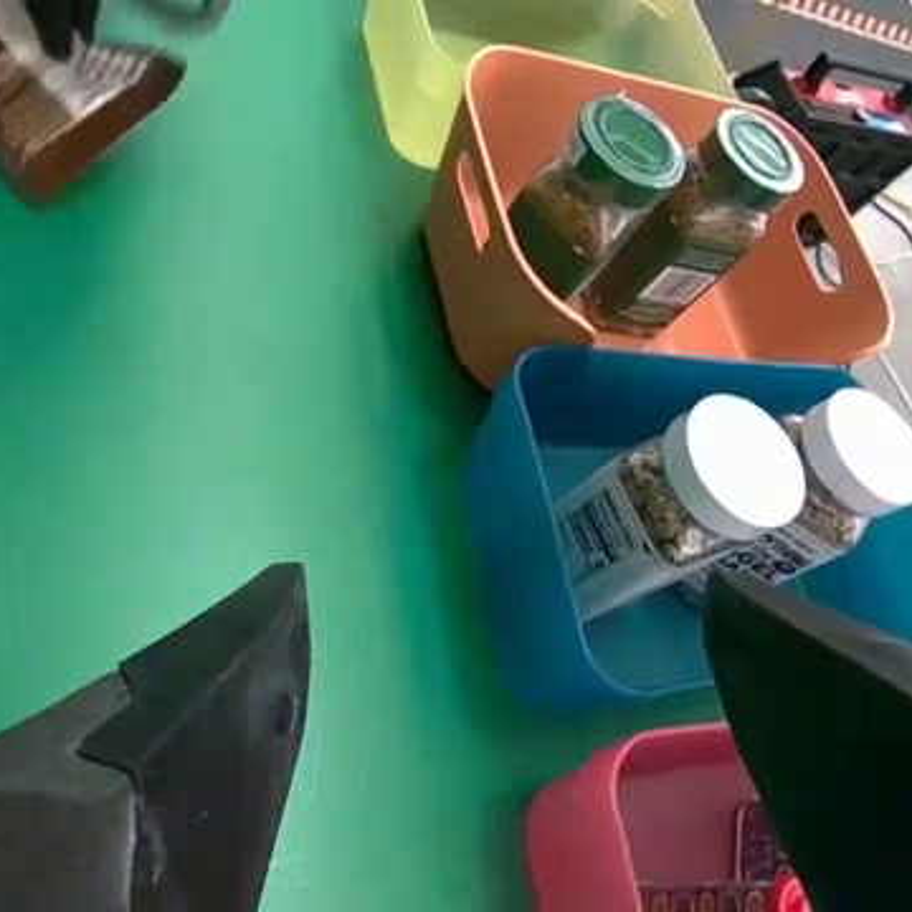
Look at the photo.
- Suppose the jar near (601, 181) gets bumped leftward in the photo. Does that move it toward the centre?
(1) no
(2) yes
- (2) yes
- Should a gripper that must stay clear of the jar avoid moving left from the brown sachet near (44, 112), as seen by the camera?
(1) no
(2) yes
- (1) no
